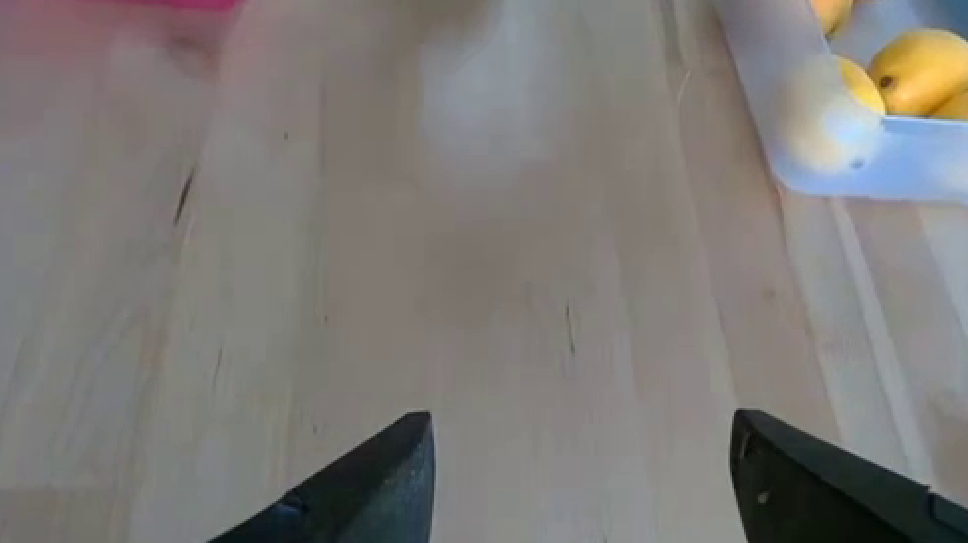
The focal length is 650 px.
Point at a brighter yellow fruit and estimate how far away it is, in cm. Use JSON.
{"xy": [923, 70], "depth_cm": 35.3}
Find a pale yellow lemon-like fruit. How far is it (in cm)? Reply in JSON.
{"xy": [857, 78], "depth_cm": 32.5}
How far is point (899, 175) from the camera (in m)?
0.34
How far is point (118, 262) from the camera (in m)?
0.25
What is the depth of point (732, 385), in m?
0.29
